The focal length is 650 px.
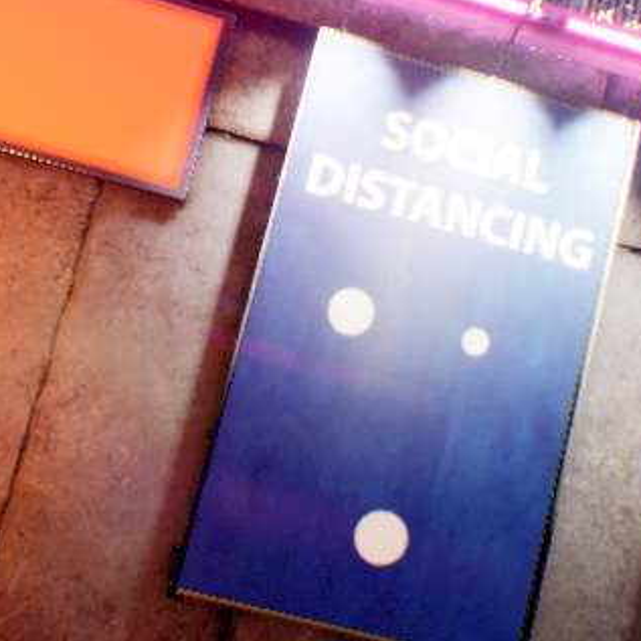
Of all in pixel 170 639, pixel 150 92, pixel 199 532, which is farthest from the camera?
pixel 170 639

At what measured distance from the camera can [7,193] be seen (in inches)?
201

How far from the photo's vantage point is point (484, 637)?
5.28 m

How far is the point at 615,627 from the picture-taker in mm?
6237

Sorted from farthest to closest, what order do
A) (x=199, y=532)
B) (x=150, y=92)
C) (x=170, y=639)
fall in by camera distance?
(x=170, y=639) > (x=150, y=92) > (x=199, y=532)

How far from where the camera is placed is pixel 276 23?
17.8 ft

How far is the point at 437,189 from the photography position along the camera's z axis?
5.11 metres

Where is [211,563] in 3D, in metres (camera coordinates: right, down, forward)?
(-0.82, 1.74, 4.86)

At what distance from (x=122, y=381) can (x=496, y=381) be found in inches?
118

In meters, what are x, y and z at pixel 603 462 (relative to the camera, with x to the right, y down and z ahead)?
(2.46, 1.21, 6.19)

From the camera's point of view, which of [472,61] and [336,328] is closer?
[336,328]

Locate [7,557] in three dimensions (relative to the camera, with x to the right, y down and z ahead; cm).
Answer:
(-255, 189, 520)

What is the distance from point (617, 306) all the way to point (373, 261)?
99.8 inches

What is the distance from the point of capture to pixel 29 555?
206 inches

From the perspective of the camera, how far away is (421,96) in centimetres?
506

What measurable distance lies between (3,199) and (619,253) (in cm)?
545

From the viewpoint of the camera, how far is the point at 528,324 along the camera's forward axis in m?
5.28

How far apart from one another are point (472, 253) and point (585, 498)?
100 inches

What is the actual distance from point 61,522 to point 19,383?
1.19 m

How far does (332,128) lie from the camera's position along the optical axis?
16.2 ft

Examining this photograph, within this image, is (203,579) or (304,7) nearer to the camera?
(203,579)

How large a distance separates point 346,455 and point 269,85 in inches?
124
